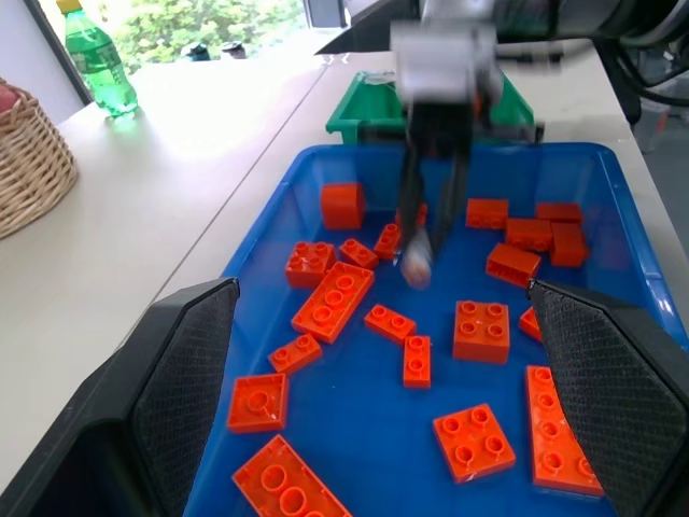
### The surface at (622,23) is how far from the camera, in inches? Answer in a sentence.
From where the picture was taken, the surface at (622,23) is about 10 in away.

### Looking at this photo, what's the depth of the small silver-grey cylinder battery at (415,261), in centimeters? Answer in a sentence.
The distance between the lens and the small silver-grey cylinder battery at (415,261) is 25 cm.

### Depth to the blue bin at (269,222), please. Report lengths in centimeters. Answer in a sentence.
The depth of the blue bin at (269,222) is 28 cm.

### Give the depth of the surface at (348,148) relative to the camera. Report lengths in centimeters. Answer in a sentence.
In camera coordinates, the surface at (348,148) has a depth of 34 cm.

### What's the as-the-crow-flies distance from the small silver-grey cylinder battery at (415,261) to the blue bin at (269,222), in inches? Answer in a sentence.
The estimated distance from the blue bin at (269,222) to the small silver-grey cylinder battery at (415,261) is 4 in.

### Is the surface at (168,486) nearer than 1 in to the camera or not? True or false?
false

